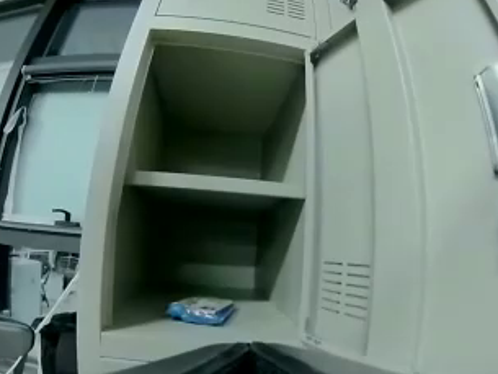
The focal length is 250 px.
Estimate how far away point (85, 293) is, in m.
0.248
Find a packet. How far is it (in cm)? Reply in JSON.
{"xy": [203, 312], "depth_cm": 33.0}
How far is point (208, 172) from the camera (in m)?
0.696
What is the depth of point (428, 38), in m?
0.183
